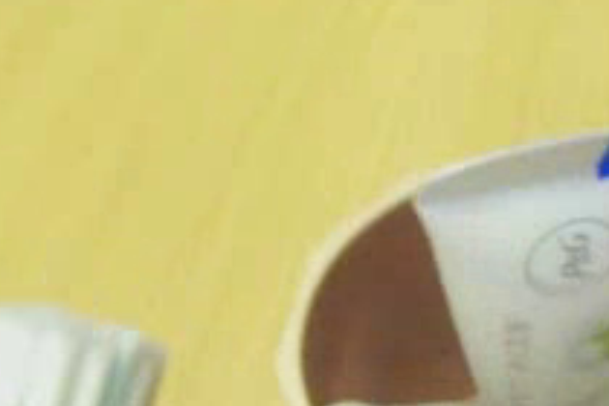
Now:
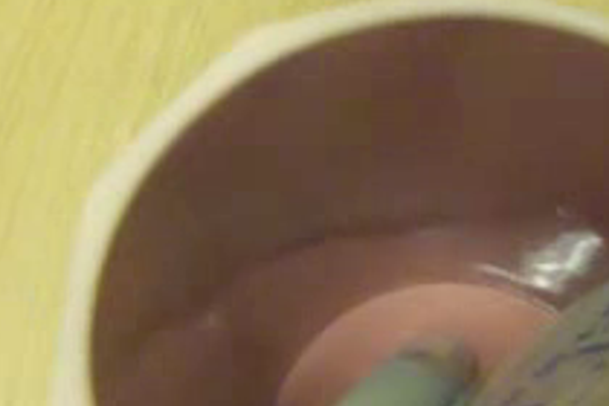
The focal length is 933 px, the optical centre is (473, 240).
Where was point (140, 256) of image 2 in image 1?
[341, 323]
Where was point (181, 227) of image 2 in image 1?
[390, 309]
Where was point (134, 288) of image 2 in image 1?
[338, 347]
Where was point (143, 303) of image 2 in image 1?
[363, 354]
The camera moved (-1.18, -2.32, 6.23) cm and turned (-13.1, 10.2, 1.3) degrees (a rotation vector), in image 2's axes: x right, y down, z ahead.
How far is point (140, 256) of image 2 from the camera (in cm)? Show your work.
Same point in image 1: (341, 323)
Lens distortion: too large to triangulate
Estimated depth: about 10.7 cm
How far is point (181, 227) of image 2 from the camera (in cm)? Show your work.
Same point in image 1: (390, 309)
Lens distortion: too large to triangulate
Estimated depth: about 11.5 cm
